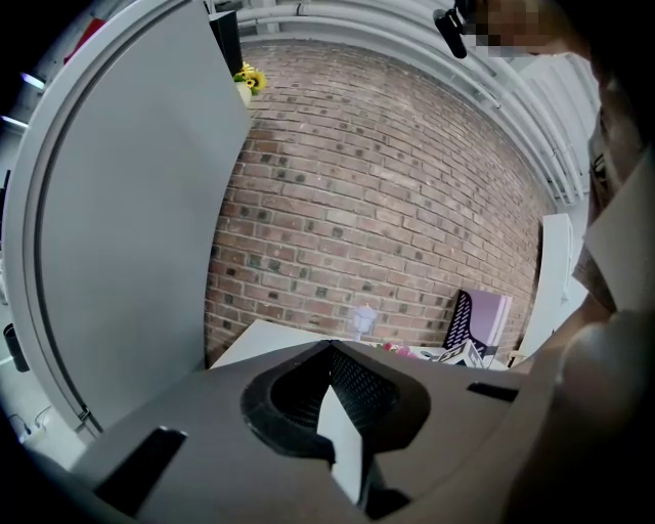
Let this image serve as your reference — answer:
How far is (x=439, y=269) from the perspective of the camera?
0.622m

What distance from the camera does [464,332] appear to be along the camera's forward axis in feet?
1.752

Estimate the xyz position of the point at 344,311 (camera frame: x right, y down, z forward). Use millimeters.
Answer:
(72, 201, 601)

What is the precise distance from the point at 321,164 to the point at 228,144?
35.3cm

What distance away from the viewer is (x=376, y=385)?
6.1 cm

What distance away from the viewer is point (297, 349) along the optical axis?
0.094m

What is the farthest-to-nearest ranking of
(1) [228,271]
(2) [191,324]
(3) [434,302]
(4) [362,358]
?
(3) [434,302] > (1) [228,271] > (2) [191,324] > (4) [362,358]

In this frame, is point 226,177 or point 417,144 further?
point 417,144

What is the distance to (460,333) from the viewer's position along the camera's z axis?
557mm

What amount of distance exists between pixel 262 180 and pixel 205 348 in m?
0.804

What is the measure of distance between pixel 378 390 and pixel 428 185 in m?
0.811

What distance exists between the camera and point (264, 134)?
21.12 inches

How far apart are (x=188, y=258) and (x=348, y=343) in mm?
516

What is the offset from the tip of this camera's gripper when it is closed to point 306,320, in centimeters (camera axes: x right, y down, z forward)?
(-8.8, 18.4, 48.2)

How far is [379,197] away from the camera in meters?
0.584

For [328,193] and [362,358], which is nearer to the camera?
[362,358]

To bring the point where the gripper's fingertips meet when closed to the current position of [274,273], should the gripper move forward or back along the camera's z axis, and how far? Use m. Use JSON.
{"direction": "forward", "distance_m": 0.464}

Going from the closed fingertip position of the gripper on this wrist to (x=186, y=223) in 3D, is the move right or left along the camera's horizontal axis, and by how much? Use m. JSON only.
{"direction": "left", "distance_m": 0.398}

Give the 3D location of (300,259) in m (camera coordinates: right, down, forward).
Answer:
(-0.099, -0.008, 0.577)

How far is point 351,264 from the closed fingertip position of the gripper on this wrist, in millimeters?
492

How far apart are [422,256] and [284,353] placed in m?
0.692

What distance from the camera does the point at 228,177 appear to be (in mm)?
469

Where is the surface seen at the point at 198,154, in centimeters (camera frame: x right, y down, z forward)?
(-34.2, -28.7, 28.9)

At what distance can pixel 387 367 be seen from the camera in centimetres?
6.7

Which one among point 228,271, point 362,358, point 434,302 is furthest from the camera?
point 434,302

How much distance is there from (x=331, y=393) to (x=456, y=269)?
76.5 cm
